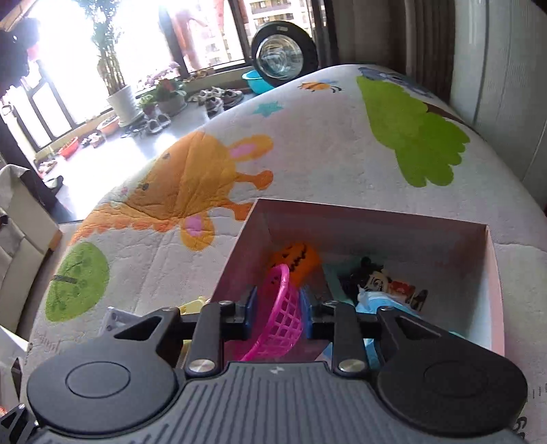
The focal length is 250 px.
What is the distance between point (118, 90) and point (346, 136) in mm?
2614

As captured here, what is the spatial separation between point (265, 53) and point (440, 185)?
5.159ft

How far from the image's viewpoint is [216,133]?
14.46 inches

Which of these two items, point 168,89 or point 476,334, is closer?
point 476,334

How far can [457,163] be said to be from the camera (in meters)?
0.249

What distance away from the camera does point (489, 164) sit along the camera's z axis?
24.0 cm

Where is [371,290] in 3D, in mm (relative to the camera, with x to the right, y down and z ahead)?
(70, 47, 176)

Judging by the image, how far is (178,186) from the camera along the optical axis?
0.339 metres

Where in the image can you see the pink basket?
(280, 318)

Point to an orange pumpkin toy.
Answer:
(296, 261)

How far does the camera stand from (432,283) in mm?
194

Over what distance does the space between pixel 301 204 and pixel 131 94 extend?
270.7cm

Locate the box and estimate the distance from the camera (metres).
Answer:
(492,273), 0.132 metres

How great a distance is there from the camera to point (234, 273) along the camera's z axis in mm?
179

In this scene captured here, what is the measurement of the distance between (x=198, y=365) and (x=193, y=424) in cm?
2.0

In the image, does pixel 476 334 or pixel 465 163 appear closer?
pixel 476 334

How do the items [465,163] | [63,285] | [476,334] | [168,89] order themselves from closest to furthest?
[476,334], [465,163], [63,285], [168,89]

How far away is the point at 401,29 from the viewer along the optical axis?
15.88 inches

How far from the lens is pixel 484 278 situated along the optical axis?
0.471ft

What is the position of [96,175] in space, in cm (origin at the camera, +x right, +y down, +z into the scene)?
(-149.6, -43.4, 169.1)
